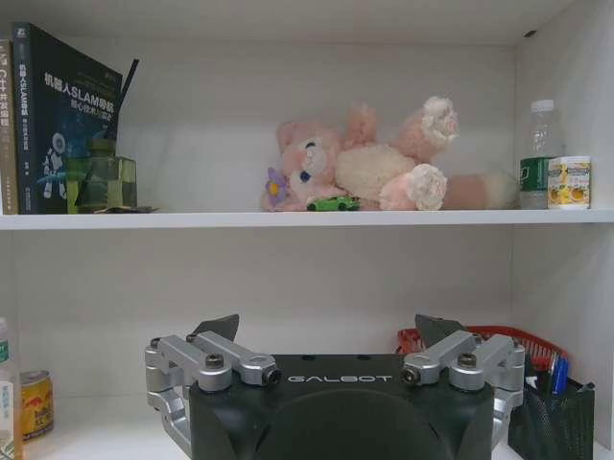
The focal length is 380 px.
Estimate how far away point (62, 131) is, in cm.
56.1
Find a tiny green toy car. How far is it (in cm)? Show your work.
Position in the image: (336, 203)
Opposite edges: (310, 203), (359, 203)
Span in pixels = 359 − 310 = 49 px
Physical span ≈ 7.4 cm
Distance = focal length × physical span / span in pixels = 380 × 7.4 / 49 = 57.4 cm
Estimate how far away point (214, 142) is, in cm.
70.5
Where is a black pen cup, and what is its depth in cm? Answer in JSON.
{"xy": [552, 412], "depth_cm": 48.8}
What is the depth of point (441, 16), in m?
0.619
